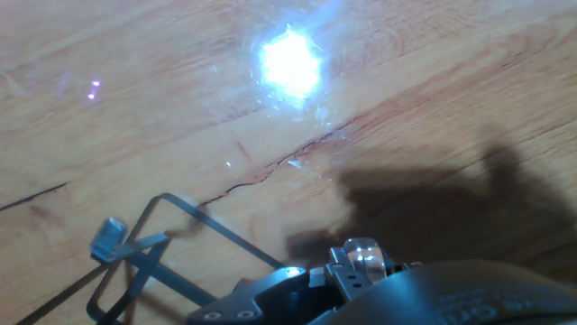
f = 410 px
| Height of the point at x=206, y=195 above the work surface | 0 mm |
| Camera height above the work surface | 332 mm |
